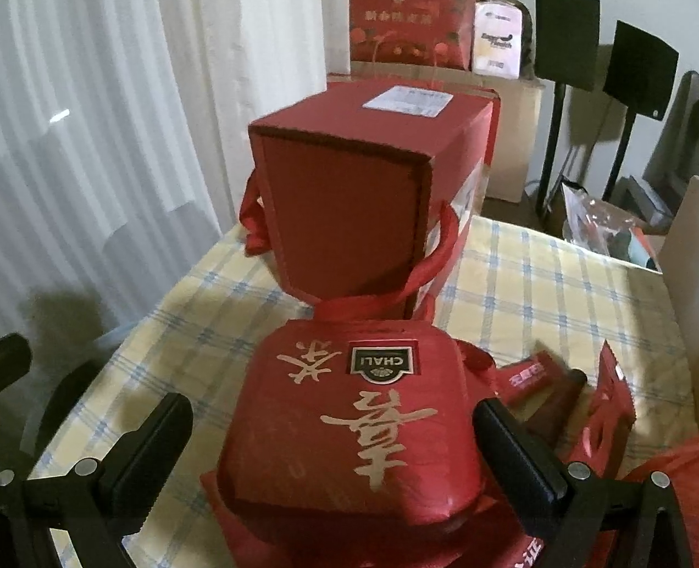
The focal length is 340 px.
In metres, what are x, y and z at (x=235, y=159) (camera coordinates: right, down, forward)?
(-0.115, -0.129, 0.314)

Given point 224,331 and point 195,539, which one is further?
point 224,331

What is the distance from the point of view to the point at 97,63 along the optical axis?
0.184 meters

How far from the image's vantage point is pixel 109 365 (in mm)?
165

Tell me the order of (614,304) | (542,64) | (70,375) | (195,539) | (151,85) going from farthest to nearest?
(542,64), (70,375), (151,85), (614,304), (195,539)

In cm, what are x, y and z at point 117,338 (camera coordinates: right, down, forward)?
(-30.2, 6.8, 35.8)

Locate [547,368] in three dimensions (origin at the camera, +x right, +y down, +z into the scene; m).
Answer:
(0.104, 0.042, 0.150)

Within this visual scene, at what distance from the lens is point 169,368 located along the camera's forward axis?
0.537 ft

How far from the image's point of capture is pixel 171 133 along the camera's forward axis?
0.287 m

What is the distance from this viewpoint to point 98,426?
0.135 metres

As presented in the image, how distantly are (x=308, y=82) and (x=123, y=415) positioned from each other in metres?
0.438

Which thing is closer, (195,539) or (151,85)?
(195,539)

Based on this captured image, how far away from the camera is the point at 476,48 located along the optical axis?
1.514ft

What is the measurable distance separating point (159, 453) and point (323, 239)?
0.337 ft

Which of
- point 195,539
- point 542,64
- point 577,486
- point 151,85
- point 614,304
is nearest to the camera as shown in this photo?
point 577,486

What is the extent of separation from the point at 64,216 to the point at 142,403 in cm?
24.5

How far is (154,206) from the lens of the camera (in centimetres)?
31.1

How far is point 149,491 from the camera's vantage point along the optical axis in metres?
0.061

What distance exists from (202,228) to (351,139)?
326 mm

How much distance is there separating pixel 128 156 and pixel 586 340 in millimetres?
401

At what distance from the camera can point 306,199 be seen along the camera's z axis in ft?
0.426

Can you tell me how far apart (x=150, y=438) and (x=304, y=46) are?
46.3cm

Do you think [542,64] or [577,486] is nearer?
[577,486]
